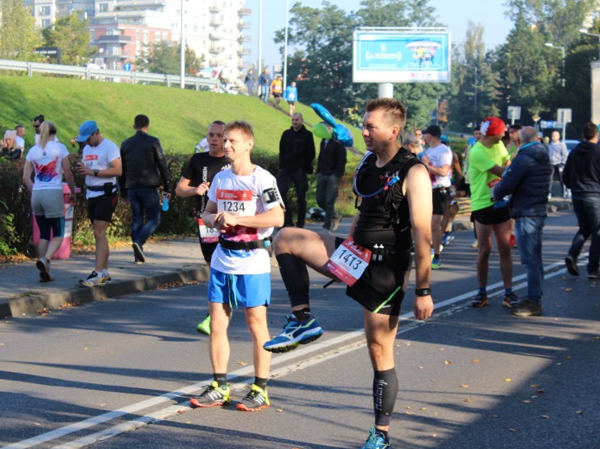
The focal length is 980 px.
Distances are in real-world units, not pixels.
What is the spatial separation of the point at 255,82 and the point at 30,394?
56.2m

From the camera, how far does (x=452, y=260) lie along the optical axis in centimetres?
1534

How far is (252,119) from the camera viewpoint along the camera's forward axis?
5044 cm

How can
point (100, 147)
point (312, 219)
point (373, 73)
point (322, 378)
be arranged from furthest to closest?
point (373, 73), point (312, 219), point (100, 147), point (322, 378)

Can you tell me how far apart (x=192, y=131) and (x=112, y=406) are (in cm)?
3697

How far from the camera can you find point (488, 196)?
1077cm

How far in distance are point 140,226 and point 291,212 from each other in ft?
20.6

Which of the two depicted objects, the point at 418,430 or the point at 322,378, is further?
the point at 322,378

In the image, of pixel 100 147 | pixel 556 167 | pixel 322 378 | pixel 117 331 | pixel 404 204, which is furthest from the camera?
pixel 556 167

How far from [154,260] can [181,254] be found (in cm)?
84

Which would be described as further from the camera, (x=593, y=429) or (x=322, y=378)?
(x=322, y=378)

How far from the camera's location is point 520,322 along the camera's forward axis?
1001 centimetres

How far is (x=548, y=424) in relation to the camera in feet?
20.4

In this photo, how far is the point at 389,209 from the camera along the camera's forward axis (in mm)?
5242

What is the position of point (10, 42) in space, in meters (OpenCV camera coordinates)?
(-20.32, -12.78, 68.69)

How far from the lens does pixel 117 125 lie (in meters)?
38.0

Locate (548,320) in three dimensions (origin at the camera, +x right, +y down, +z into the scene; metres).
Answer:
(2.58, 1.00, 10.16)

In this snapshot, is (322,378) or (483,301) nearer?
(322,378)

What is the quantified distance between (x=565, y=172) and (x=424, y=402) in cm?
716

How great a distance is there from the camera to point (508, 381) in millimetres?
7461

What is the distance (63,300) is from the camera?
435 inches

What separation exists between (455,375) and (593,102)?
22.9 metres

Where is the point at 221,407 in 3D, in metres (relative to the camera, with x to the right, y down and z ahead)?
(-0.52, 1.22, 6.49)
